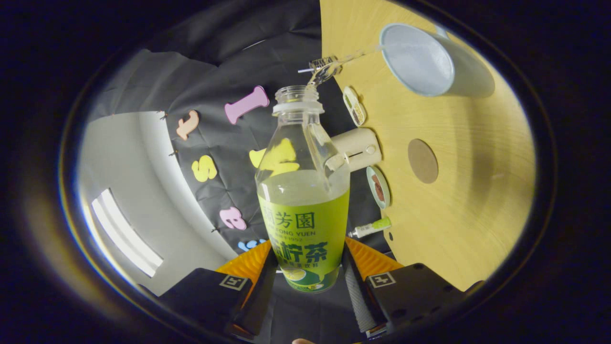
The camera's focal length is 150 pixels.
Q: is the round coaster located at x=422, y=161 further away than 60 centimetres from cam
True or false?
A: False.
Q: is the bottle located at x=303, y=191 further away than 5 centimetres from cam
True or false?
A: True.
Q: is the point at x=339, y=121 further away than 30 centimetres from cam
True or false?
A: True.
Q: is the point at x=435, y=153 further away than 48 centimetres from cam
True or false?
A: False.
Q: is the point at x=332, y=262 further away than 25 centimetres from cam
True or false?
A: False.
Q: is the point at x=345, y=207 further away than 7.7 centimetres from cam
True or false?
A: True.
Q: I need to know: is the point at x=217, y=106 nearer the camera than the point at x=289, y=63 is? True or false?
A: False.
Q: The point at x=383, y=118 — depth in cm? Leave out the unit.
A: 43.1
